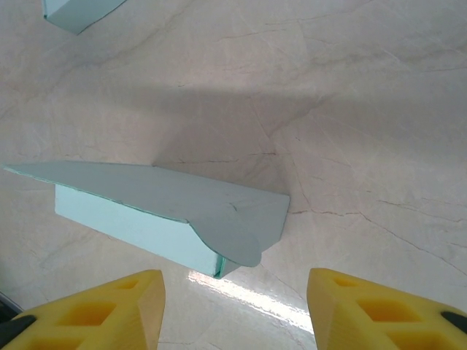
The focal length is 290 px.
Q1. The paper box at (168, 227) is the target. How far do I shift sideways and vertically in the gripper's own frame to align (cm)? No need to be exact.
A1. Left: 4 cm and down: 3 cm.

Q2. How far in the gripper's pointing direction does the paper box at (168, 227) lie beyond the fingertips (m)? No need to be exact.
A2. 0.07 m.

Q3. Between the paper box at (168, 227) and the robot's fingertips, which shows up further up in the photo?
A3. The paper box at (168, 227).

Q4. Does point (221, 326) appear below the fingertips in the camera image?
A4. Yes.

